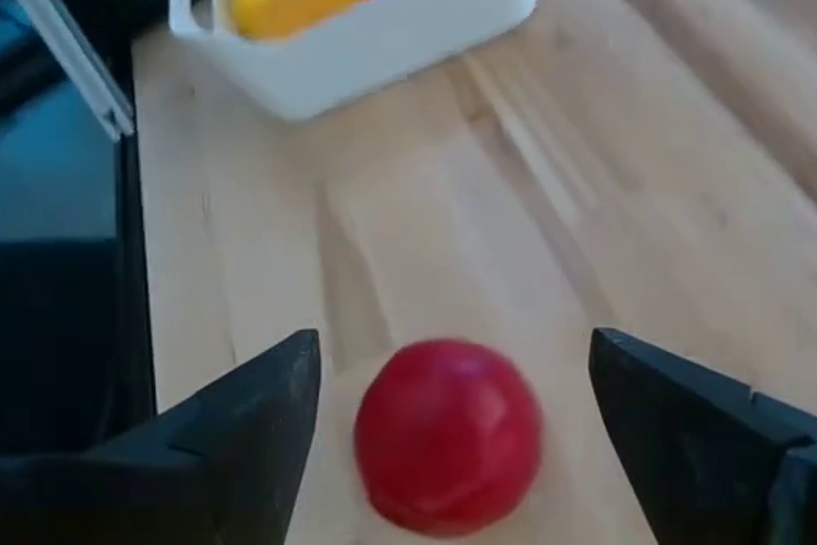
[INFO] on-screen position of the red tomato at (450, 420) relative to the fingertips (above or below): below
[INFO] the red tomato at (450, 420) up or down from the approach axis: down
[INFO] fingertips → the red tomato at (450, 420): 5.6 cm
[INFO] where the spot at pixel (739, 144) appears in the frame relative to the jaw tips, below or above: above
